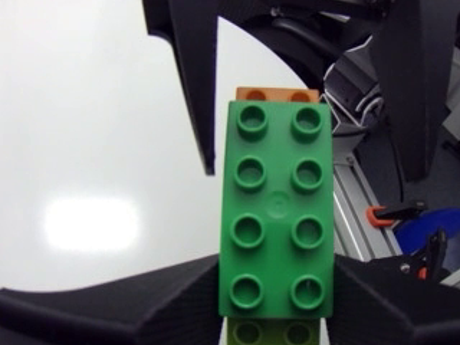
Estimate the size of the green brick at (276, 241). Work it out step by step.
True size ≈ 6.4 cm
Edges: (276, 101), (276, 318)
Size in the image = 318 - 101 = 217 px
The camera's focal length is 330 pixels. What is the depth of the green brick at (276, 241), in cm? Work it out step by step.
Depth = focal length * true size / size in the image = 330 * 6.4 / 217 = 9.7 cm
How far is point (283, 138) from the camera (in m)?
0.10
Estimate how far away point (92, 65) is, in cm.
44.6
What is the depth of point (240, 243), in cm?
8.6
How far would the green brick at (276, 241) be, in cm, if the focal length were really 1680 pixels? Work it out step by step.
Depth = focal length * true size / size in the image = 1680 * 6.4 / 217 = 49.5 cm
